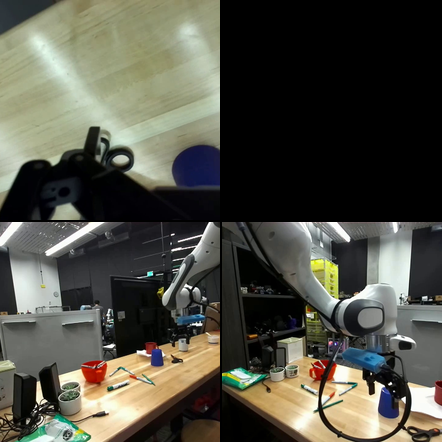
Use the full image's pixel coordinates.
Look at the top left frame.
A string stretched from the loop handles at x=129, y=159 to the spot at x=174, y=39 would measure 17.6 cm.
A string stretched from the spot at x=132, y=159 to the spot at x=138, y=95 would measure 9.8 cm.
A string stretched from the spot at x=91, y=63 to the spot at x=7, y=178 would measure 24.0 cm.
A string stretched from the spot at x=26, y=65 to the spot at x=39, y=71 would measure 1.7 cm.
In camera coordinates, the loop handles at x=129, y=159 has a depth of 32.8 cm.
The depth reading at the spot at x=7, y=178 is 37.4 cm.
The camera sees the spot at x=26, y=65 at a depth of 29.3 cm.
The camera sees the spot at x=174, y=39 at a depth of 26.2 cm.
